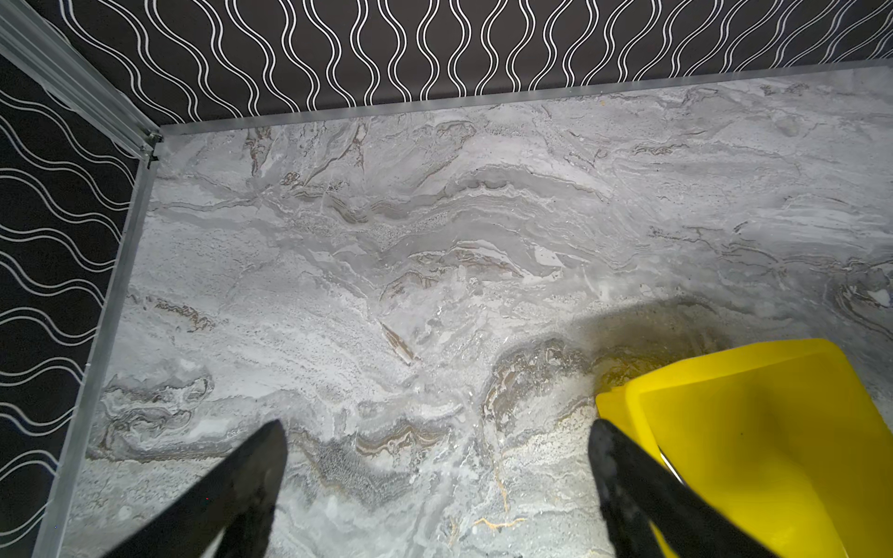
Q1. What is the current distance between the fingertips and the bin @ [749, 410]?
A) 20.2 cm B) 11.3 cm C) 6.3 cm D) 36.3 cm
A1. D) 36.3 cm

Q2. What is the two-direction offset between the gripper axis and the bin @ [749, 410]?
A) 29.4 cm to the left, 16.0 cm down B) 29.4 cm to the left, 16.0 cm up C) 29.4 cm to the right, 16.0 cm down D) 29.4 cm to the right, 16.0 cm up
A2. C) 29.4 cm to the right, 16.0 cm down

